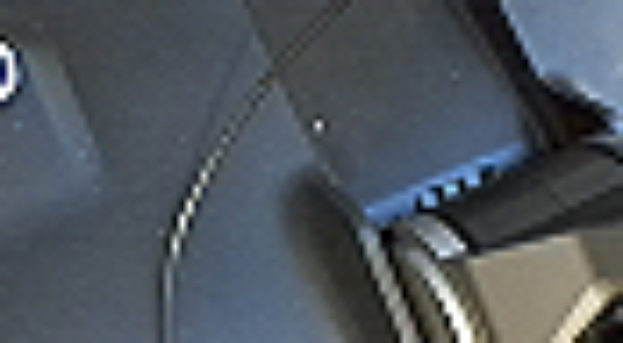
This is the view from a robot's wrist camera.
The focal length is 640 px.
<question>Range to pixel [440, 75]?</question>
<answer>~51.2 cm</answer>
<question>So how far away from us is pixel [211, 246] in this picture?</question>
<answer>~43.0 cm</answer>
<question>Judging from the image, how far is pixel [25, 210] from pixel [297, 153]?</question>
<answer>~17.2 cm</answer>
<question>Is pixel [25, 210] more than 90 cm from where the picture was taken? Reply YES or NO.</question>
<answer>NO</answer>
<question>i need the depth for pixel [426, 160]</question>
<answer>~49.2 cm</answer>
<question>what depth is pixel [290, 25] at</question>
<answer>~50.4 cm</answer>
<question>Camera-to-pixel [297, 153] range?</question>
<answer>~45.8 cm</answer>
